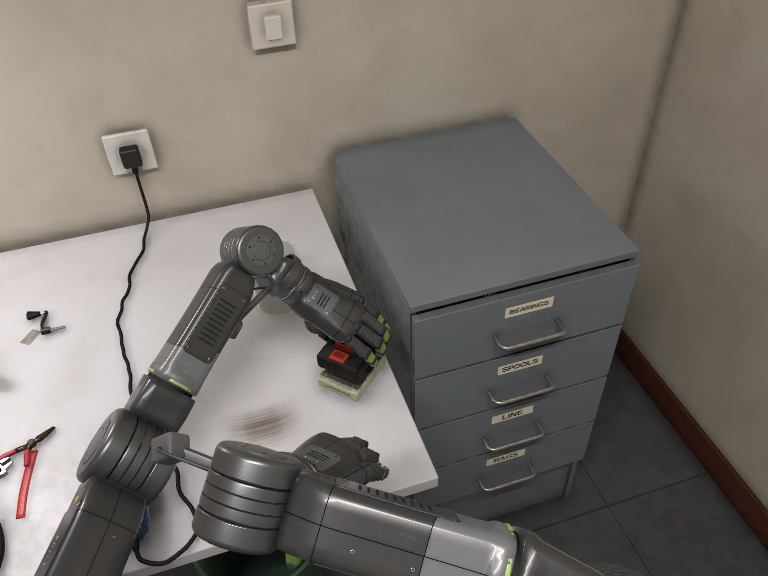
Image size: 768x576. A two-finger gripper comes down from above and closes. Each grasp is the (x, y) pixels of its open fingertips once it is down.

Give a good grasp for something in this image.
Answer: [[42, 341], [44, 307]]

